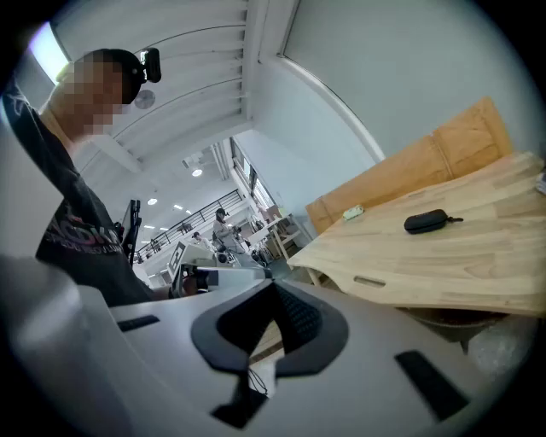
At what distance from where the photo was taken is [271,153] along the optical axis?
6.518 ft

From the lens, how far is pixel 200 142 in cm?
168.5

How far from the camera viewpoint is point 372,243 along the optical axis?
46.9 centimetres

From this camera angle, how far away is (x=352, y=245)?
569 mm

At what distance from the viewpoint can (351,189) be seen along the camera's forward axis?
39.57 inches

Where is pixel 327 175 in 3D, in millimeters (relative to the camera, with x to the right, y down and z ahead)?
(575, -409, 1253)

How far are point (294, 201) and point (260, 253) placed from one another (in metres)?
1.403

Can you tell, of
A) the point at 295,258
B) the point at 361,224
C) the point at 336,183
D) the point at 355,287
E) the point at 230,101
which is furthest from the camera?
the point at 230,101

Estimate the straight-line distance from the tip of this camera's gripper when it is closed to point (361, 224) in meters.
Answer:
0.842

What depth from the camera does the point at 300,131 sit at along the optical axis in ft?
4.036

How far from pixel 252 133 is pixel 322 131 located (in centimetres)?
162.6

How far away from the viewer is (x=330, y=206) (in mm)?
1342

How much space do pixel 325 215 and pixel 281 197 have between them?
1.247 metres

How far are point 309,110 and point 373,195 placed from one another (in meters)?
0.930

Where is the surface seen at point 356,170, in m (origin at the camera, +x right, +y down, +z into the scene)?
(0.692, -0.365, 0.921)

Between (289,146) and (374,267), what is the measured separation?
1580 millimetres

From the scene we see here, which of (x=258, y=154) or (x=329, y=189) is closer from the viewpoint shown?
(x=329, y=189)

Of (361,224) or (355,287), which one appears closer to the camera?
(355,287)

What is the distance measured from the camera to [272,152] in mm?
1944

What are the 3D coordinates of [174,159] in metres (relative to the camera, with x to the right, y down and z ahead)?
(-1.511, -0.858, 1.626)

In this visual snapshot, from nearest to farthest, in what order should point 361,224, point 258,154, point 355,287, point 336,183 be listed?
1. point 355,287
2. point 361,224
3. point 336,183
4. point 258,154

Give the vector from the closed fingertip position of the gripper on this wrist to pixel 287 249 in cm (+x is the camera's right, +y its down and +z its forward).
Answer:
(35.6, 71.8, 265.0)

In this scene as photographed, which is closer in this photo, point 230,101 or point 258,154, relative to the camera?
point 230,101

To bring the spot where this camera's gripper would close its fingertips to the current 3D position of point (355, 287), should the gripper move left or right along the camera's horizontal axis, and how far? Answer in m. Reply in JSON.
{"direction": "right", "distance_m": 0.266}

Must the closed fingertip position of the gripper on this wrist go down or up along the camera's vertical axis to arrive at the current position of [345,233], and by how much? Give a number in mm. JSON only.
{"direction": "down", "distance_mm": 69}

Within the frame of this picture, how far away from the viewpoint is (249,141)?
242.7cm

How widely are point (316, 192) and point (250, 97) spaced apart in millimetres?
1650
